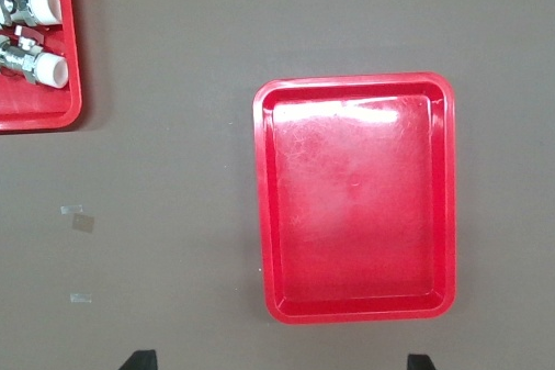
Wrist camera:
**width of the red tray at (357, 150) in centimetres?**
That'd be about 26.1 cm.

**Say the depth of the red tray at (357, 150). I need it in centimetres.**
About 59.0 cm.

